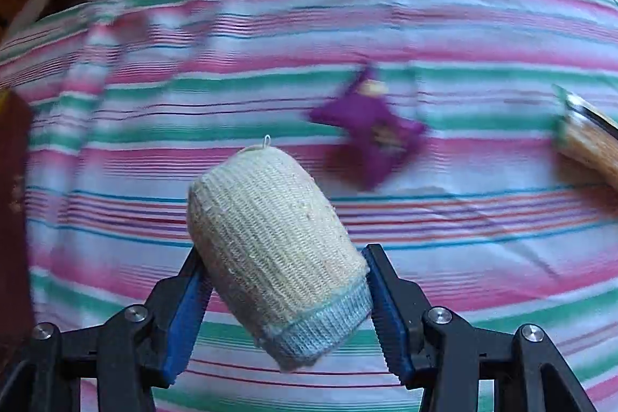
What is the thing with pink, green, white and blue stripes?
A striped cloth

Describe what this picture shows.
A black two-fingered gripper is around a cream knitted item with a light blue edge, above a striped cloth where a purple star-shaped object and part of another item also lie.

What width must the gripper clear to close on the knitted mitt at (278, 260)?
About 47 mm

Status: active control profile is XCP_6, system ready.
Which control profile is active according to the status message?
The active control profile is XCP_6.

Which object lies further away from the lens, the item at (14, 163) or the knitted mitt at (278, 260)?
The item at (14, 163)

